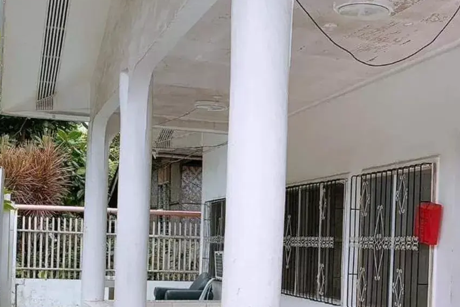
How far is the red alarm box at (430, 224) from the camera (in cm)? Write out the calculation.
Edge pixels: (431, 202), (426, 245)
Real size ~ 33.9 cm
Size in the image = sqrt((431 - 426)**2 + (245 - 202)**2) = 43 px
Focal length ~ 790 px
Depth = focal length * real size / size in the image = 790 * 33.9 / 43 = 622.8 cm
